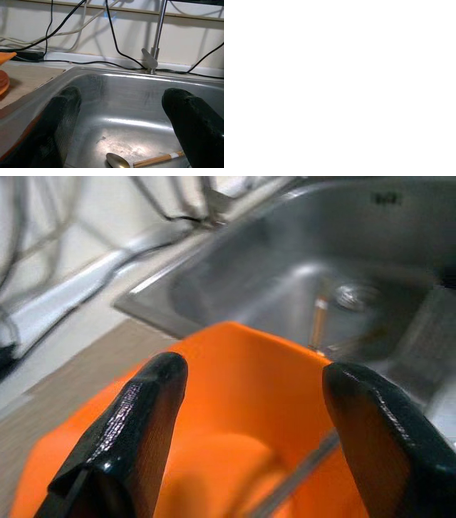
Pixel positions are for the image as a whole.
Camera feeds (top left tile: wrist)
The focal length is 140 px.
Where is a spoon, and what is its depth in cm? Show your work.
Location: (117, 161)
Opposite edges: (106, 160), (126, 160)
Size in the image = 126 - 106 = 20 px
Actual size ≈ 4.9 cm
Distance from the camera = focal length * actual size / size in the image = 140 * 4.9 / 20 = 34.3 cm
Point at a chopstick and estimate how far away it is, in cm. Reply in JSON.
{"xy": [157, 159], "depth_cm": 37.3}
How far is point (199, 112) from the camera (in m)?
0.067
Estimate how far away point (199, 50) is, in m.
0.536
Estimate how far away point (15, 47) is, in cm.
52.9
